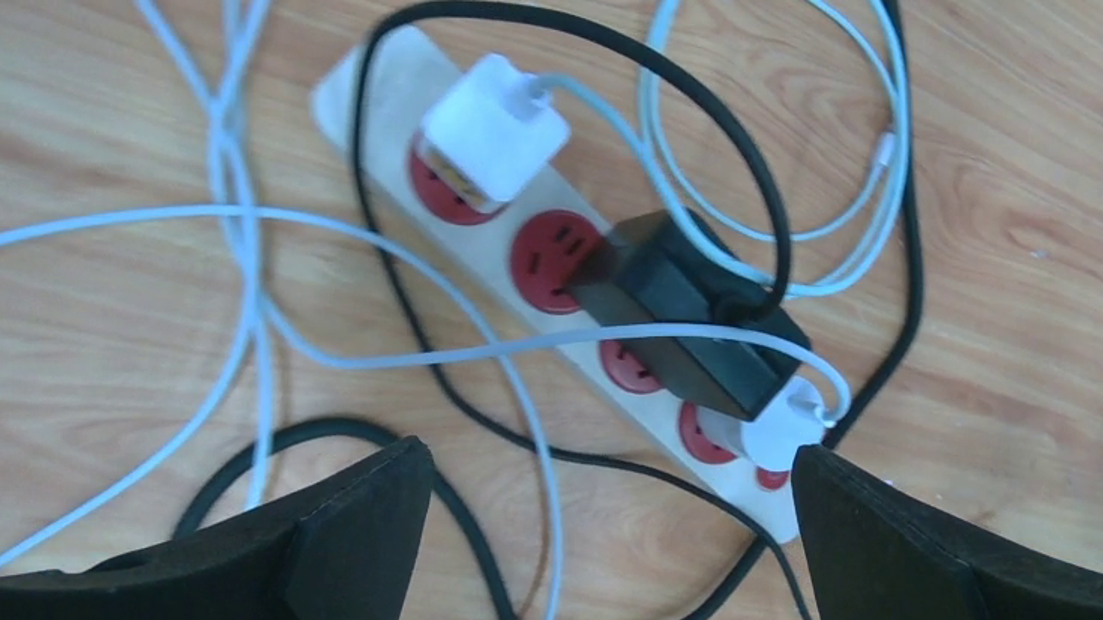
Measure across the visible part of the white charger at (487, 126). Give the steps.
True size ≈ 3.3 cm
Opposite edges: (449, 88), (535, 174)
Size in the image = √((535 − 449)² + (174 − 88)²) = 122 px
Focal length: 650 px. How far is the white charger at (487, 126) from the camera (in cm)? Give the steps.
Depth = focal length × true size ÷ size in the image = 650 × 3.3 ÷ 122 = 17.6 cm
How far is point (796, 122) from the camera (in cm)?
29.1
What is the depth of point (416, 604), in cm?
25.8
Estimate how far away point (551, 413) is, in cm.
26.8
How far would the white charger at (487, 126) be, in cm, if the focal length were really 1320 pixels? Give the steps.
Depth = focal length × true size ÷ size in the image = 1320 × 3.3 ÷ 122 = 35.7 cm
